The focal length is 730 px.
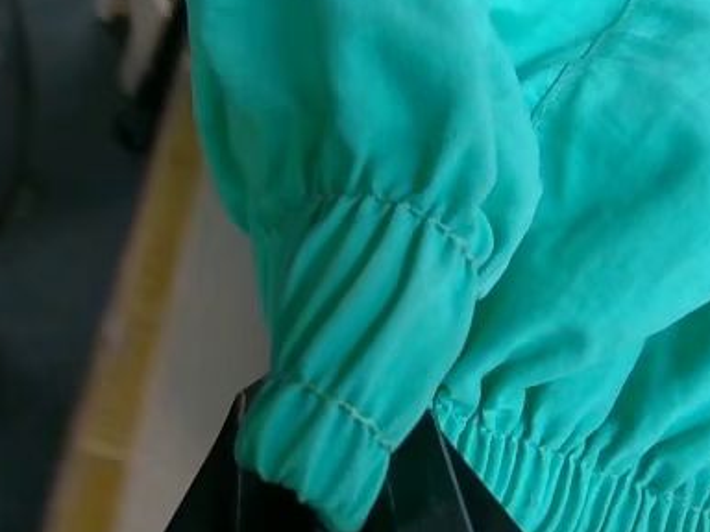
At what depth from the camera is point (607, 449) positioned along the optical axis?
0.12 meters

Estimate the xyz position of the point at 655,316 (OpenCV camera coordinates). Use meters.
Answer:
(0.044, 0.008, 0.111)

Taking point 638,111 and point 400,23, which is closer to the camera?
point 400,23

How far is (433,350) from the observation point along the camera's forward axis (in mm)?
68

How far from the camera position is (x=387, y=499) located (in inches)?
2.51

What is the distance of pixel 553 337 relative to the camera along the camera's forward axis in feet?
0.35

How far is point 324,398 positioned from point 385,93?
34mm

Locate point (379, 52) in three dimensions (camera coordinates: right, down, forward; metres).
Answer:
(0.003, -0.023, 0.081)

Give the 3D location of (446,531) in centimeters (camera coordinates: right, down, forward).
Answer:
(0.8, 2.3, 6.3)

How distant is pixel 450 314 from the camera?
70 millimetres

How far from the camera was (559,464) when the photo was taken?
0.370 feet

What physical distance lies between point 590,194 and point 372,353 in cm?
6.2

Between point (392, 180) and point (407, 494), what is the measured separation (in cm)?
3.1

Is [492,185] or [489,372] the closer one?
[492,185]

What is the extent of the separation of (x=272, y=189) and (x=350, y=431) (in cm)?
3.4

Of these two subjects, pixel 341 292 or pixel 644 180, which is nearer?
pixel 341 292

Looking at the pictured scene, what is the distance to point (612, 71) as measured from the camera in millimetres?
126

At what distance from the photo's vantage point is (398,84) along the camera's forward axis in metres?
0.08

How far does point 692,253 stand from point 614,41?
0.135ft

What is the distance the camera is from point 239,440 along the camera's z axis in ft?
0.21
